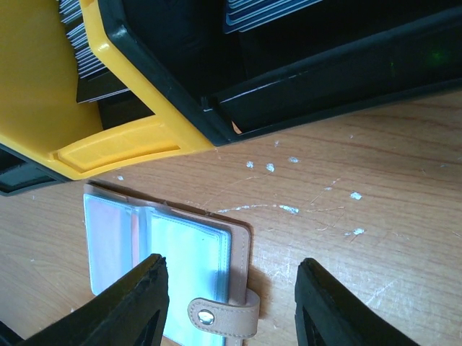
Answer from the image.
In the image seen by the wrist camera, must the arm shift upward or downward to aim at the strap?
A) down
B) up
A
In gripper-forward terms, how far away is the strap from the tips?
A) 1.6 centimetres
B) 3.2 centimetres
B
